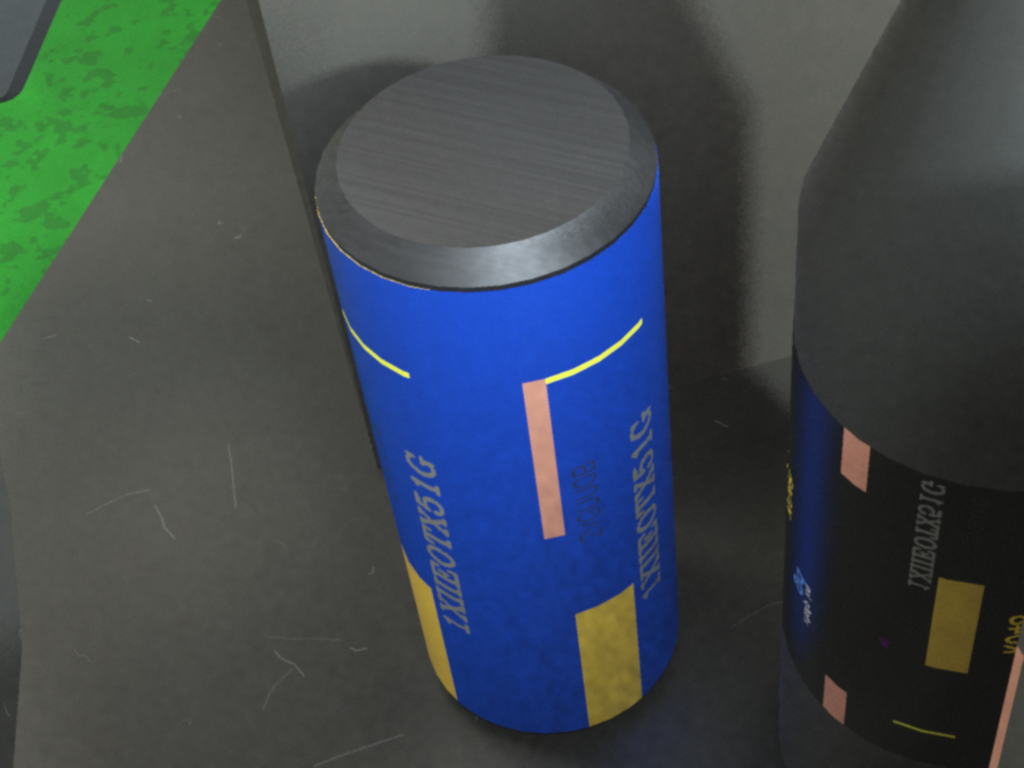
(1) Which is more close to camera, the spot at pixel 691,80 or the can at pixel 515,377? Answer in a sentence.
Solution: The can at pixel 515,377 sits closer.
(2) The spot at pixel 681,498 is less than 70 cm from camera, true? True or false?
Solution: true
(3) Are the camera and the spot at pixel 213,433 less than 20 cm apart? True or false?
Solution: false
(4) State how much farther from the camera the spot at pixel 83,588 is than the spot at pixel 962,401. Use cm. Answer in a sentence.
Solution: The spot at pixel 83,588 is farther by 15.9 cm.
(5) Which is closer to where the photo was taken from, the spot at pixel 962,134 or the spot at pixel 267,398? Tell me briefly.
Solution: The spot at pixel 962,134.
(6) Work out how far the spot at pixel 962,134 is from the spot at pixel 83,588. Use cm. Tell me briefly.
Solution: Approximately 24.3 cm.
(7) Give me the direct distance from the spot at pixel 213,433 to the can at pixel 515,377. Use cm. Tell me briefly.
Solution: Just about 16.5 cm.
